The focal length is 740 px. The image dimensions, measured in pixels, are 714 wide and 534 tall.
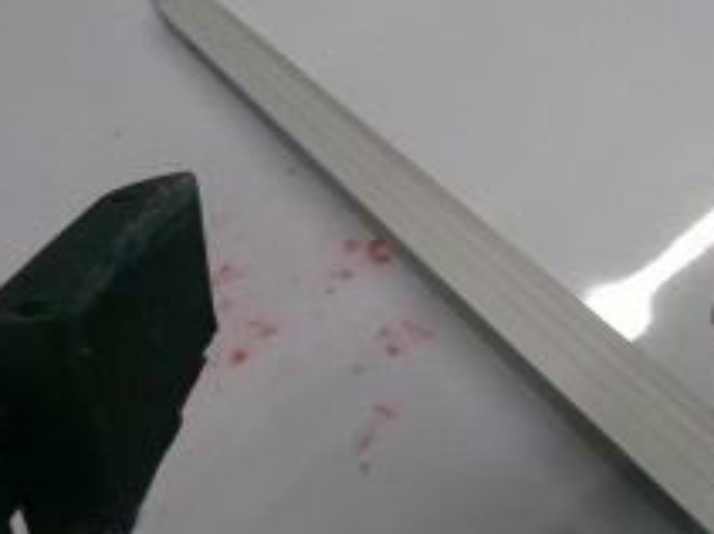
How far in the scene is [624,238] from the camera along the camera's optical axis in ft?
0.52

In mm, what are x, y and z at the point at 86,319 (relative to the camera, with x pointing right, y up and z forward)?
(-27, -5, 77)

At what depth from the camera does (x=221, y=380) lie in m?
0.18

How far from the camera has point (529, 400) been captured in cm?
14.7

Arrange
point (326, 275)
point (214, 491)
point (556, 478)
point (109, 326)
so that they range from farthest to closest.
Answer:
point (326, 275) → point (214, 491) → point (556, 478) → point (109, 326)

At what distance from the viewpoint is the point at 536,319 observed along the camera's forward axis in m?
0.14

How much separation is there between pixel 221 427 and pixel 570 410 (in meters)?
0.08

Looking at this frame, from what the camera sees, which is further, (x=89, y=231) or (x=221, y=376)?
(x=221, y=376)

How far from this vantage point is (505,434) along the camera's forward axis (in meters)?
0.14

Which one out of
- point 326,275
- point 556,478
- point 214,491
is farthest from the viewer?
point 326,275

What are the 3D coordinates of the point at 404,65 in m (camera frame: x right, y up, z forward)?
(0.014, 0.058, 0.211)

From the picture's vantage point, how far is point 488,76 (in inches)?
7.80

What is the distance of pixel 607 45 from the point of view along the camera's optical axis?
0.626 ft

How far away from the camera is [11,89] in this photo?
0.942 feet

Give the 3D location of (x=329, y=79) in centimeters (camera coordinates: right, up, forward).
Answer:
(-0.7, 5.5, 21.7)

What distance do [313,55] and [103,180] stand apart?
76 millimetres

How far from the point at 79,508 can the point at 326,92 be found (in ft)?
0.50

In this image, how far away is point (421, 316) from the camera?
0.550 ft

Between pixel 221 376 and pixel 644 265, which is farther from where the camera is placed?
pixel 221 376

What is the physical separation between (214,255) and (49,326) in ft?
0.42

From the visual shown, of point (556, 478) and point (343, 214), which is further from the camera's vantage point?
point (343, 214)

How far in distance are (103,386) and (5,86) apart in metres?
0.25

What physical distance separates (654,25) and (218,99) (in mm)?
135
